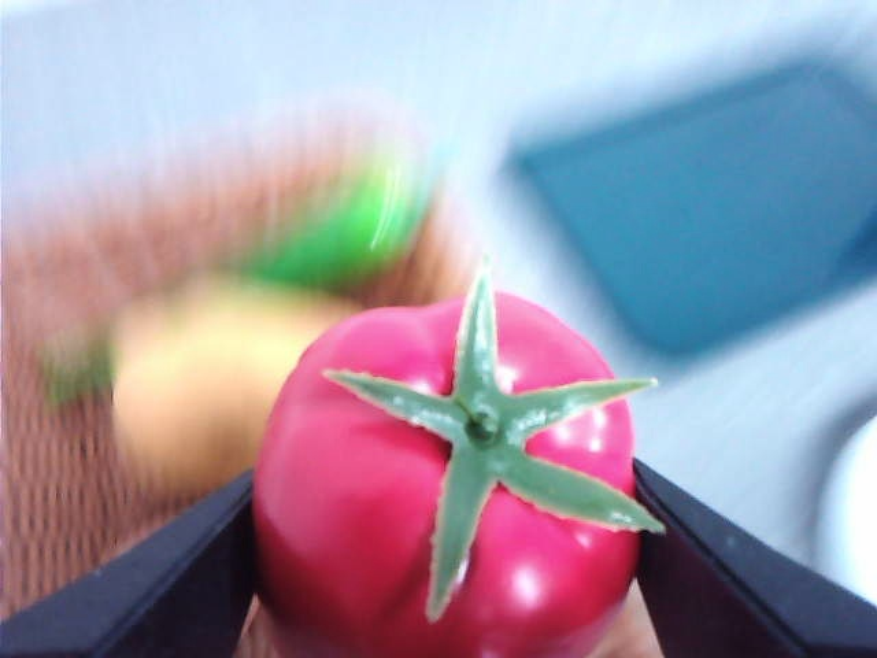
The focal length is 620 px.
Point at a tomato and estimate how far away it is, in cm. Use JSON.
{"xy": [351, 494], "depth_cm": 10.1}
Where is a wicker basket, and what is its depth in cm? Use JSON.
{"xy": [124, 240], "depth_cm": 27.2}
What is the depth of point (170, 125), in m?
0.394
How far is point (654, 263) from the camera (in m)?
0.344
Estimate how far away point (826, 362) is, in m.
0.315
